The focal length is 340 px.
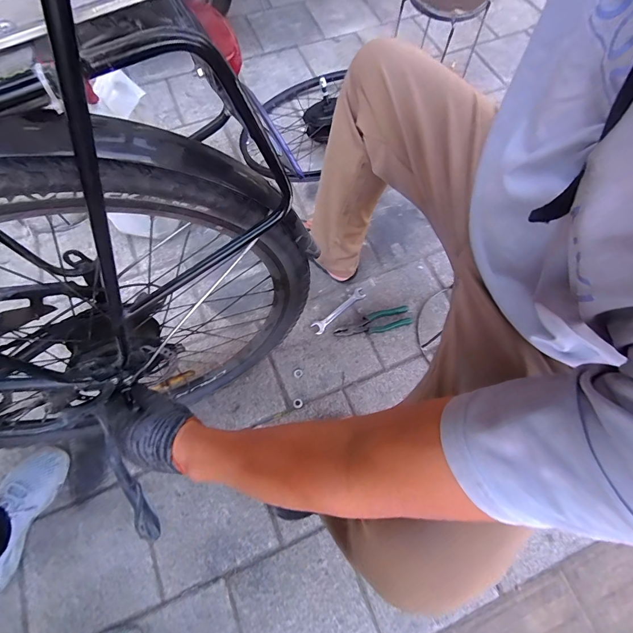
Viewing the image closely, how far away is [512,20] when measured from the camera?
130.5 centimetres

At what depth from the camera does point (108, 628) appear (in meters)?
0.653

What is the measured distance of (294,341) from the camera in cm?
87.0

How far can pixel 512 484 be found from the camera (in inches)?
7.80

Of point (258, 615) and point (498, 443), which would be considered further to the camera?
point (258, 615)

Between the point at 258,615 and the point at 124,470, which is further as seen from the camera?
the point at 258,615

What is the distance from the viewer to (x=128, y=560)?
69.8 centimetres

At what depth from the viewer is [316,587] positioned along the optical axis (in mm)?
680

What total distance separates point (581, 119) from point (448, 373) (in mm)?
261

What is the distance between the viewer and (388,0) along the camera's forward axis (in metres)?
1.371

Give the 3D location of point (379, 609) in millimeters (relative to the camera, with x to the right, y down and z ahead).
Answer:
(122, 572, 662)

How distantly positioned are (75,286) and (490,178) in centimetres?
56.1

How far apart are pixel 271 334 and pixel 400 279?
420 mm

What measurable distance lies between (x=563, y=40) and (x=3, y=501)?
1.075 m

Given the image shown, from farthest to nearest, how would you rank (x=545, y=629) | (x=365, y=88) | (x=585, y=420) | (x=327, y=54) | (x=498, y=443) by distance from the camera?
(x=327, y=54), (x=545, y=629), (x=365, y=88), (x=498, y=443), (x=585, y=420)

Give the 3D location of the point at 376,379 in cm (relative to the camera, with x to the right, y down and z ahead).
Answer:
(14.7, 15.6, 83.5)

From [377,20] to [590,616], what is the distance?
74.28 inches

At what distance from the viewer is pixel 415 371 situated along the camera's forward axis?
0.836 meters

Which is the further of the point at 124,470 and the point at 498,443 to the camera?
the point at 124,470

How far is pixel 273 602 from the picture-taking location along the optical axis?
0.675 meters

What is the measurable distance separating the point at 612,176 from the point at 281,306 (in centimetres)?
50.6

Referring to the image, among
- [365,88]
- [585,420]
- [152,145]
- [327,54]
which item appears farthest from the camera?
[327,54]

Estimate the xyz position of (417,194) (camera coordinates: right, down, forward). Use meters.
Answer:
(0.172, -0.208, 0.579)
